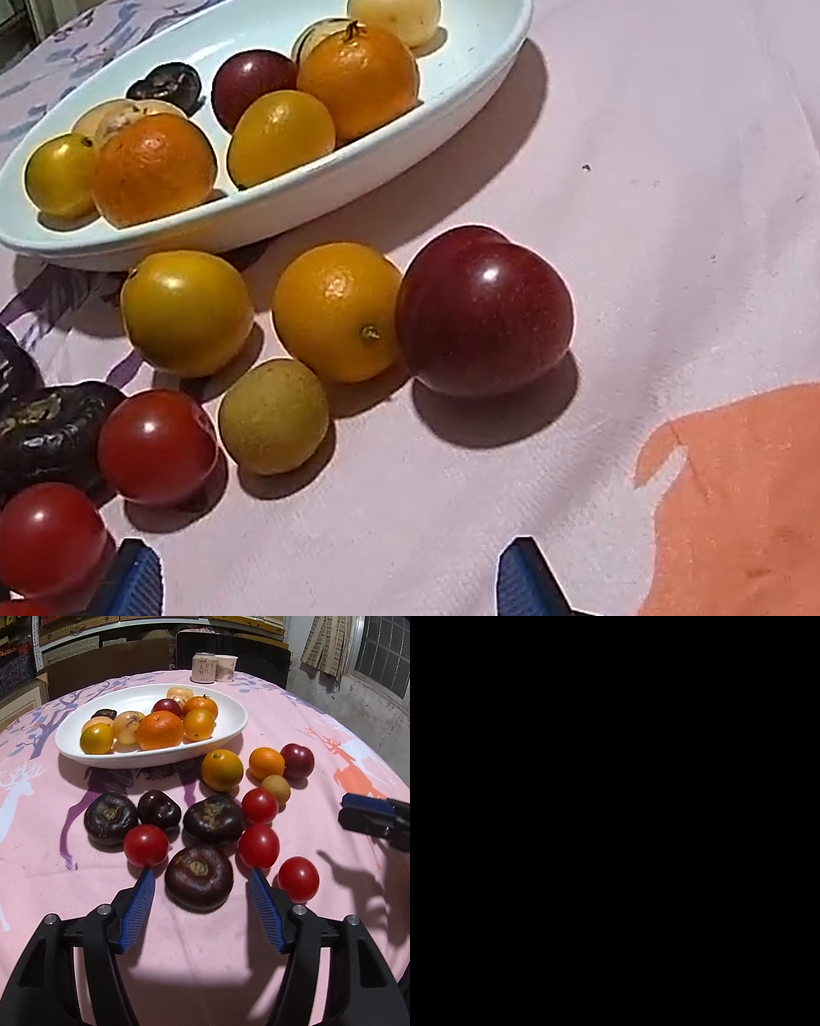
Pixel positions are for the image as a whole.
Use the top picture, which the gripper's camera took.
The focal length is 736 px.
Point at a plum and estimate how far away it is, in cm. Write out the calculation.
Pixel: (486, 310)
Edge pixels: (403, 277), (558, 363)
Size in pixels = √((558 - 403)² + (363 - 277)²) = 177 px
Actual size ≈ 4.0 cm
Distance from the camera = focal length × actual size / size in pixels = 736 × 4.0 / 177 = 16.6 cm
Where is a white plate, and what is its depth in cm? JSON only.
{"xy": [309, 193], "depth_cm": 21.6}
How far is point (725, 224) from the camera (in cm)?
18.1
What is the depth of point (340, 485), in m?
0.174
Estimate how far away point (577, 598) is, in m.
0.126
